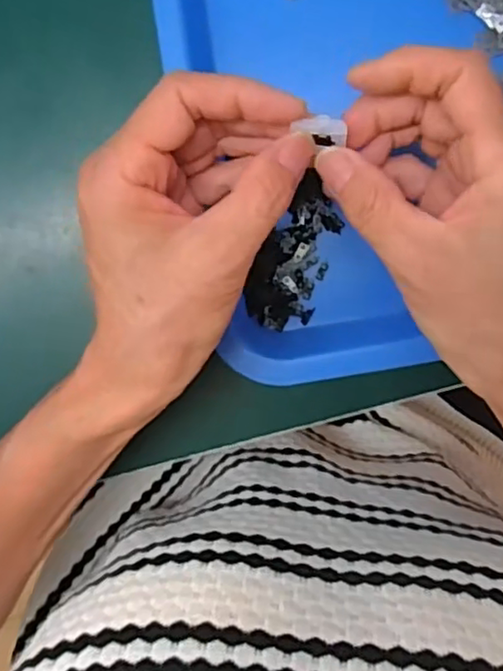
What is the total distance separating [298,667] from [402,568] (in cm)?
5.5

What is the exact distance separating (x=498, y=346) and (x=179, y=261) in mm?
114

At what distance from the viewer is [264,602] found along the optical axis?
0.799 ft

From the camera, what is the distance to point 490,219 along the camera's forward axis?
0.208 metres

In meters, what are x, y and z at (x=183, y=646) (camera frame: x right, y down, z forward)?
(-0.021, 0.100, 0.231)

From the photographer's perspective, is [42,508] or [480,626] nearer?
[480,626]

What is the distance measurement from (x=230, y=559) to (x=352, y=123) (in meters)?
0.172

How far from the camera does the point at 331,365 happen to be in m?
0.304

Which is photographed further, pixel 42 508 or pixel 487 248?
pixel 42 508

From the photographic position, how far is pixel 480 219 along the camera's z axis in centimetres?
21.0

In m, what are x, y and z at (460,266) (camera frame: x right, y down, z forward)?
(0.073, -0.025, 0.215)

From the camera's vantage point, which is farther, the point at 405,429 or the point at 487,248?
the point at 405,429

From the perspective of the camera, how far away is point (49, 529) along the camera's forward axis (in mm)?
297

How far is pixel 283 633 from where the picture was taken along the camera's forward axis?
23.5cm

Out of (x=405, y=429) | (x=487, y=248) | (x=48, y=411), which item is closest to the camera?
(x=487, y=248)

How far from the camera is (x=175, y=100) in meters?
0.214

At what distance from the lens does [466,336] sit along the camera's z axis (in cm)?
22.2

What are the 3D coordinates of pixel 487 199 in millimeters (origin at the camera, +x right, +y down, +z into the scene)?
(81, -47, 208)

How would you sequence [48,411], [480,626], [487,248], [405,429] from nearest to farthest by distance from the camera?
[487,248] → [480,626] → [48,411] → [405,429]

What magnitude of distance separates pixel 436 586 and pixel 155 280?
0.499 ft

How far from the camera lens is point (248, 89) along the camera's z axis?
0.706 ft

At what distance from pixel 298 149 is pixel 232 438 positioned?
168mm

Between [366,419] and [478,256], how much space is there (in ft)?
0.660
